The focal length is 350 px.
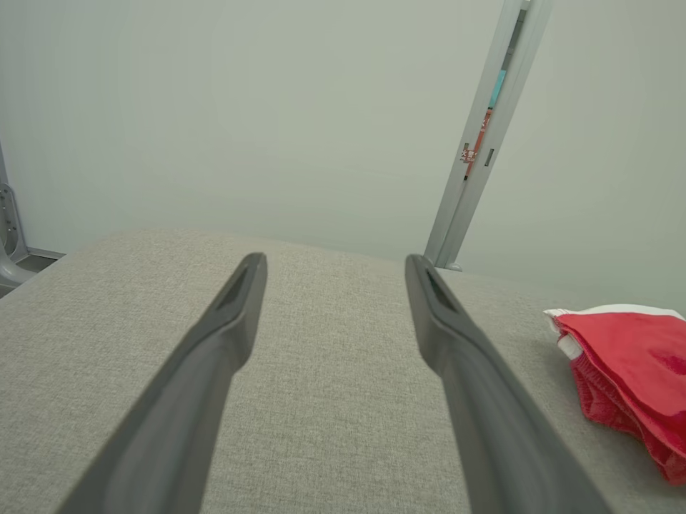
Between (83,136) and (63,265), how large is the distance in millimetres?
484

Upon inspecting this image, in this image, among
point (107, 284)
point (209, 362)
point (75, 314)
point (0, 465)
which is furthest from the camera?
point (107, 284)

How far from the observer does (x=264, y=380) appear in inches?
10.14

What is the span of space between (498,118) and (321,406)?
636 millimetres

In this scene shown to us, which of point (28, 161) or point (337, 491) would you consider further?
point (28, 161)

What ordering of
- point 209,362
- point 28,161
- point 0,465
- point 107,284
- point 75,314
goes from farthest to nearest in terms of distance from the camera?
point 28,161, point 107,284, point 75,314, point 0,465, point 209,362

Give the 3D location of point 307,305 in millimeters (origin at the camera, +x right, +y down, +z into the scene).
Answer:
(-35, 47, 344)

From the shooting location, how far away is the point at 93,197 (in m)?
0.749

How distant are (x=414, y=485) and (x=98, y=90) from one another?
82.8cm

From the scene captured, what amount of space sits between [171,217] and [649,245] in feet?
3.479

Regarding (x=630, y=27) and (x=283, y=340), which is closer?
(x=283, y=340)

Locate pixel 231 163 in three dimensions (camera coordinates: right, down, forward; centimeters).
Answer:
(-23.3, -19.6, 71.0)

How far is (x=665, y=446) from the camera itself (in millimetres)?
227

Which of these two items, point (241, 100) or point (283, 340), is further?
point (241, 100)

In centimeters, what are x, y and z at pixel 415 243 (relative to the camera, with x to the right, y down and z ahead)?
(16.1, -3.2, 78.6)

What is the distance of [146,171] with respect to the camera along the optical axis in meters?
0.720

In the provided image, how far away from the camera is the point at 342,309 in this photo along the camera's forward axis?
347 millimetres

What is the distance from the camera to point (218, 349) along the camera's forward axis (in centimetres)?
7.2

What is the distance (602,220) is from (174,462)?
0.910m

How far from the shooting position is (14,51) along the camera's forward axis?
610 mm

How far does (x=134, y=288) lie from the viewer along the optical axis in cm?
32.7

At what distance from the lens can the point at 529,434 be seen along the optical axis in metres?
0.061

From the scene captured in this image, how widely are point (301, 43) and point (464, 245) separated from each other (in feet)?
1.733
